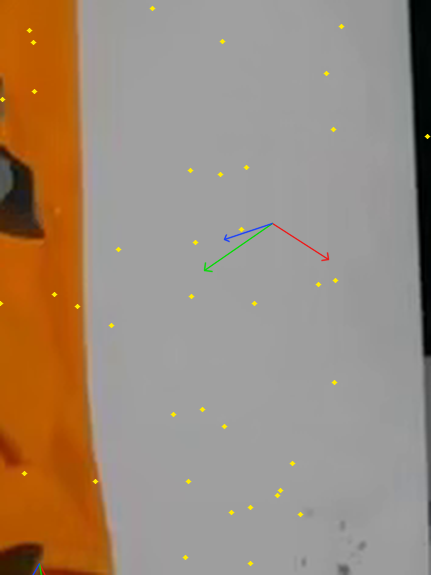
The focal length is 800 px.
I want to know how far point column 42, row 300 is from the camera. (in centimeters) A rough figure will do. About 33 centimetres.
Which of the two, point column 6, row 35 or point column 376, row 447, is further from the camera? Point column 376, row 447.
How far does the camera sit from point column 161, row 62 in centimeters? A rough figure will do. About 43 centimetres.
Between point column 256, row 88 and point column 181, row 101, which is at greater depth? Point column 256, row 88.
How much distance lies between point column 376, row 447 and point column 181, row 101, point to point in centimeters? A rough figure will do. About 29 centimetres.
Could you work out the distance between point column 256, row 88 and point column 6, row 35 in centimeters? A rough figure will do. About 20 centimetres.
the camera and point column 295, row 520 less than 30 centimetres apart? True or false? False.
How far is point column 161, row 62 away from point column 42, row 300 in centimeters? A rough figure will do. About 16 centimetres.
